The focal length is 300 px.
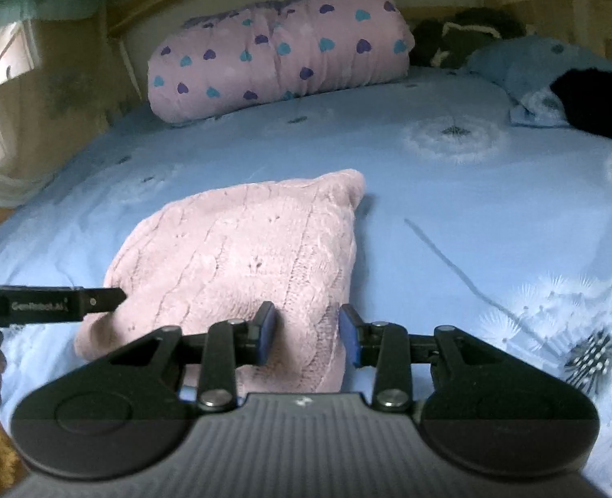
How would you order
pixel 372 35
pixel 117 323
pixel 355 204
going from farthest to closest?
1. pixel 372 35
2. pixel 355 204
3. pixel 117 323

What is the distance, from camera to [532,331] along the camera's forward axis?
0.476ft

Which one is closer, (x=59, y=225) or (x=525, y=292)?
(x=525, y=292)

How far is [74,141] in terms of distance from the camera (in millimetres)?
1015

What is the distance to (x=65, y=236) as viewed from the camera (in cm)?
48.2

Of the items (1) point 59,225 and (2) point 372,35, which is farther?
(2) point 372,35

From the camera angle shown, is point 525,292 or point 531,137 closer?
point 525,292

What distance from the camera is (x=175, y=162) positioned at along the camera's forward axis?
0.62 meters

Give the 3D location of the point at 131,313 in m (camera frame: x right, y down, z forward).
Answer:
(-0.110, 0.042, 0.164)

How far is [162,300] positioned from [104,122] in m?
1.56

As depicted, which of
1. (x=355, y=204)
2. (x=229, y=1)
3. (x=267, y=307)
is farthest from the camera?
(x=229, y=1)

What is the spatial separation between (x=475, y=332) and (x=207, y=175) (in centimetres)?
46.1

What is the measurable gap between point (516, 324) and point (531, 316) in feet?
0.05

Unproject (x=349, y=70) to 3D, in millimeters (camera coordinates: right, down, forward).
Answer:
(122, -496, 731)

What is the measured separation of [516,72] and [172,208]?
2.543ft

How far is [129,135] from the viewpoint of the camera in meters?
1.14

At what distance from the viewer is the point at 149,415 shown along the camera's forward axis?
47mm

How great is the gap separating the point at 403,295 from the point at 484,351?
132mm

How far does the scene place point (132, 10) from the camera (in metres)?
1.01

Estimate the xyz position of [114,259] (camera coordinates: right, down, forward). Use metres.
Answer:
(-0.166, 0.011, 0.225)

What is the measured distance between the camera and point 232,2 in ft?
3.39

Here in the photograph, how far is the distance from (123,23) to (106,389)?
5.772ft

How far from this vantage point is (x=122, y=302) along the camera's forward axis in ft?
0.59
